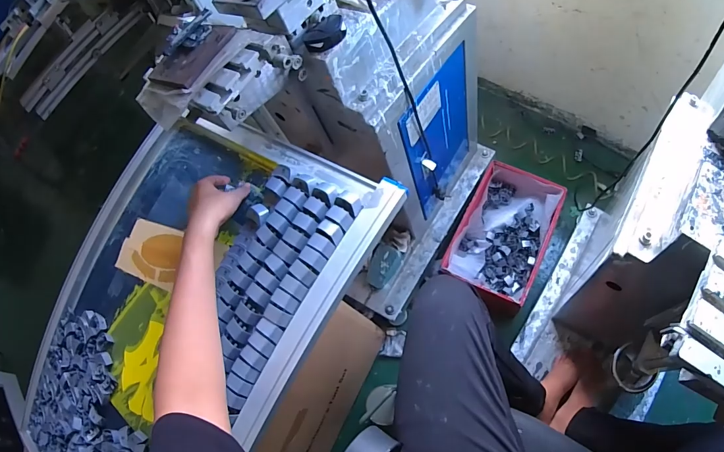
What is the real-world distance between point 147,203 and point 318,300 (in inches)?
18.01

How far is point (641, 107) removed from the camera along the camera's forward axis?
97.0 centimetres

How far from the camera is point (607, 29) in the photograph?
0.851 m

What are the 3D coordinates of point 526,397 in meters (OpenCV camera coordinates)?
(0.333, 0.359, 0.743)

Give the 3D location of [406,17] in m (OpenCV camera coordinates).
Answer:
(0.060, -0.368, 0.646)

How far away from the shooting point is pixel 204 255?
1.553 feet

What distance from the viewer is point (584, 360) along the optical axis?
33.24 inches

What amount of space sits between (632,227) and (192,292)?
57.4 centimetres

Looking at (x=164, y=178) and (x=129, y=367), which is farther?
(x=164, y=178)

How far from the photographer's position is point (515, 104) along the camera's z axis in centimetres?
134.4

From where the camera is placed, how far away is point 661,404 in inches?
32.17

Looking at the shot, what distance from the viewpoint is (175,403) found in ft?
1.123

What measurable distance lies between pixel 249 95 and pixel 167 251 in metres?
0.320

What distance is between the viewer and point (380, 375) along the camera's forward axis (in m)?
1.151

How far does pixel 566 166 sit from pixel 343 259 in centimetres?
98.9

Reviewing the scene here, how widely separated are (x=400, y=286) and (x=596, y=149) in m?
0.813

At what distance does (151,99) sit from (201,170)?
0.247m

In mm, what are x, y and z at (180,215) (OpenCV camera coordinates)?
(-339, -25, 701)

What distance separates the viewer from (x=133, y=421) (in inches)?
22.22
